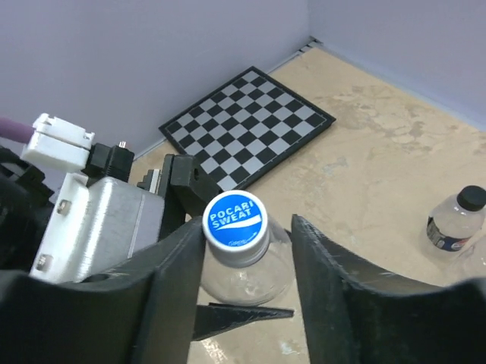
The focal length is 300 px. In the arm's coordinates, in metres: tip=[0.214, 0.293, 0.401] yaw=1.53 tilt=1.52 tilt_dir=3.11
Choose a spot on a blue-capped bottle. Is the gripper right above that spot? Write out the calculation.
Blue-capped bottle: pixel (244, 224)
Spot straight below the gripper: (246, 222)
Gap right in the picture ~ 0.003 m
Gap up in the picture ~ -0.011 m
Picture right, in the arm's axes = (cos(yaw), sin(yaw)) = (cos(1.53), sin(1.53)) = (0.041, 0.999)
Picture up, in the arm's axes = (-sin(yaw), cos(yaw)) = (-0.999, 0.041)
Move = gap right * picture right + gap up * picture up = 0.003 * (0.041, 0.999) + (-0.011) * (-0.999, 0.041) = (0.011, 0.003) m
Goal = tip + move = (0.214, 0.293) + (0.011, 0.003) = (0.225, 0.296) m
Distance to move = sqrt(0.011**2 + 0.003**2) = 0.011 m
Lined up (within 0.02 m)? 0.011 < 0.02, so yes
